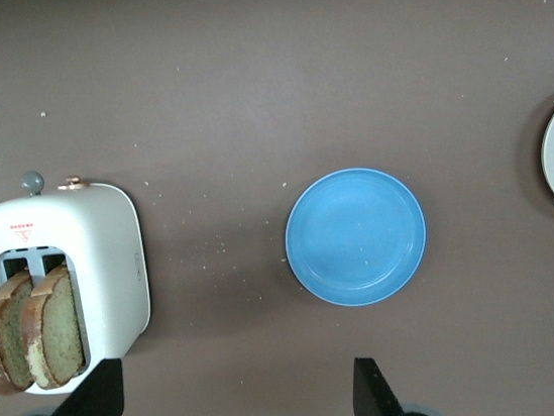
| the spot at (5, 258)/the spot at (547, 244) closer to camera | The spot at (5, 258). |
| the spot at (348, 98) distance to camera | 54.9 cm. |
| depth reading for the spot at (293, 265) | 55.4 cm. |
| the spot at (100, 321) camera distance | 41.5 cm. |
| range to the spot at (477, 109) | 55.9 cm. |
